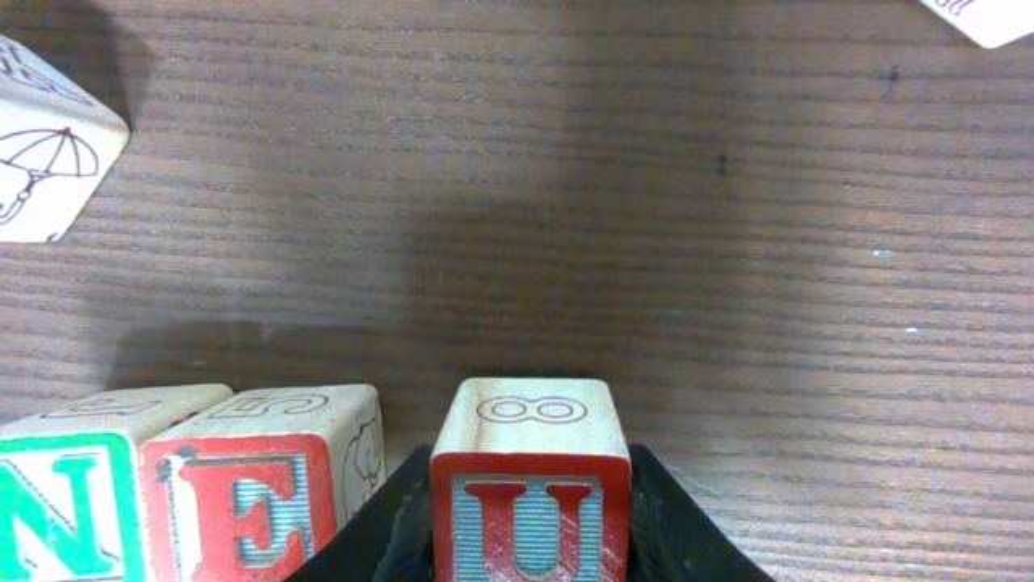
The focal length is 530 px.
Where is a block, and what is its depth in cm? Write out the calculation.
Position in the image: (529, 458)
Opposite edges: (432, 480), (630, 480)
Apparent span = 630 − 432 = 198 px
Physical span ≈ 2.8 cm
Depth = focal length × physical span ÷ apparent span = 530 × 2.8 ÷ 198 = 7.5 cm
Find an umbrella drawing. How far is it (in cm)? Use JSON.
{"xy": [44, 152], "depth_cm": 9.2}
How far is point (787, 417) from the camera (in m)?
0.111
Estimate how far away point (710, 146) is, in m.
0.107
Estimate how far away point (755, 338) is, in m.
0.110
